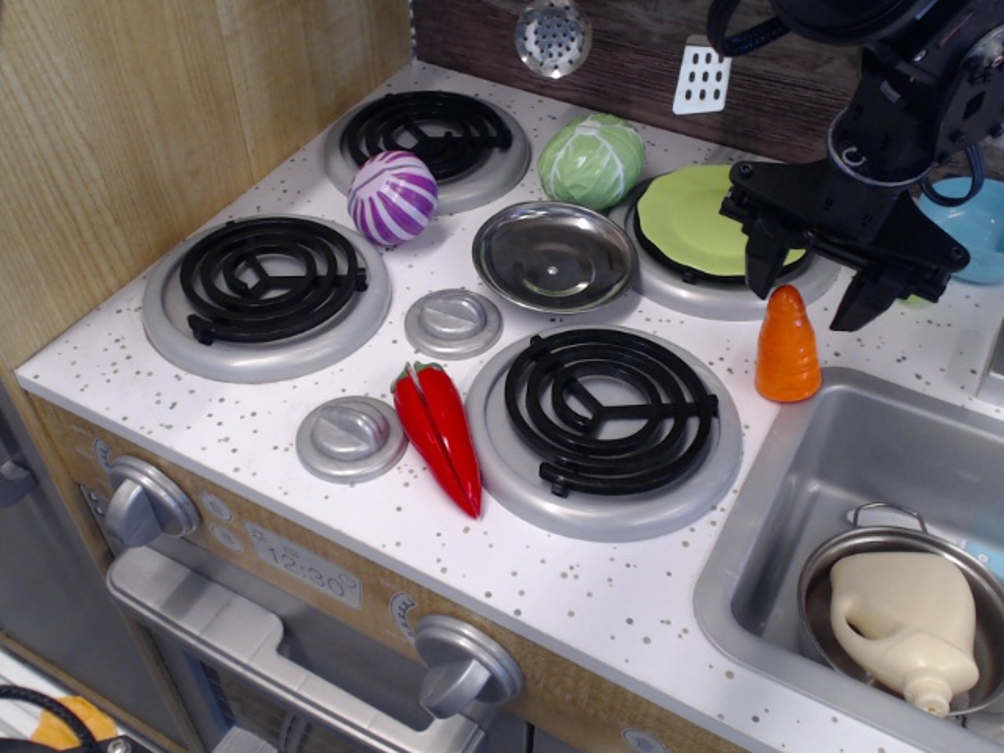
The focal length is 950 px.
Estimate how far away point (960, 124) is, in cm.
33.1
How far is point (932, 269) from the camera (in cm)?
40.9
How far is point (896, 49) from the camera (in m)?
0.281
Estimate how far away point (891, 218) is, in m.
0.403
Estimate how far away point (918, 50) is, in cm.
28.2
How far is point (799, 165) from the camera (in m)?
0.416
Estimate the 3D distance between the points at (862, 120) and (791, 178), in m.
0.059
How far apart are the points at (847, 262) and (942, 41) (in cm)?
15.2
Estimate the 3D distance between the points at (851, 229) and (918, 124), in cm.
7.0
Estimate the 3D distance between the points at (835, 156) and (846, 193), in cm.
2.3
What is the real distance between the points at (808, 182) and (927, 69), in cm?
11.8
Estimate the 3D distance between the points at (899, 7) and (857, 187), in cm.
14.1
